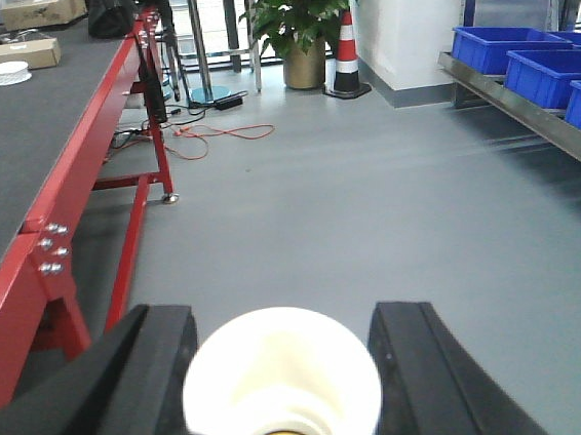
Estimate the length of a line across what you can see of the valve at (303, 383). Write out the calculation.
Actual size ≈ 4.1 cm
Edge pixels: (184, 383), (380, 383)
Apparent size = 380 − 184 = 196 px
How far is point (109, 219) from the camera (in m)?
2.192
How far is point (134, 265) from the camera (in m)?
1.910
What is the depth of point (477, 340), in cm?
149.1
